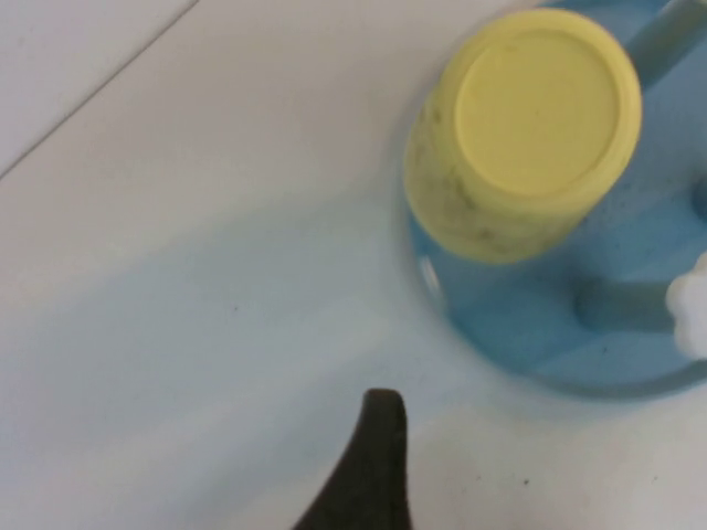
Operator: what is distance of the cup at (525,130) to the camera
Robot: From the viewpoint of this photo, the cup at (525,130) is 21.1 cm away.
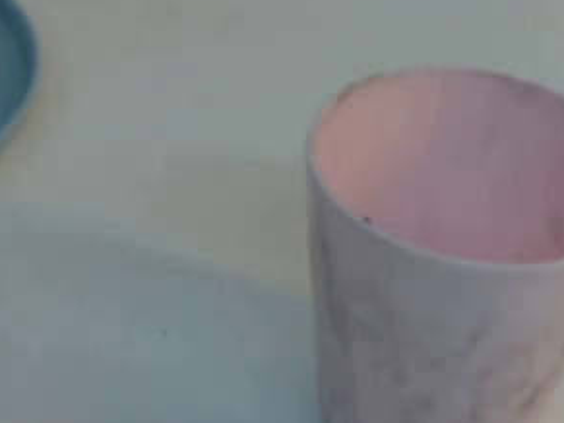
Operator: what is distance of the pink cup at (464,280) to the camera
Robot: From the viewpoint of this photo, the pink cup at (464,280) is 24.1 cm away.
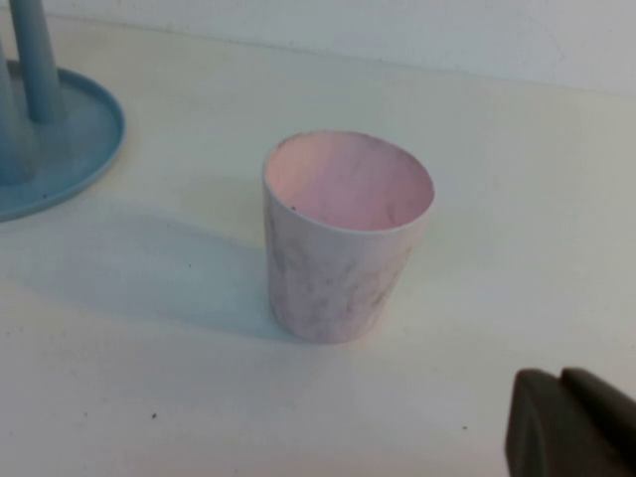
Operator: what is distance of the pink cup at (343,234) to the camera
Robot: From the viewpoint of this photo, the pink cup at (343,234) is 24.2 cm away.
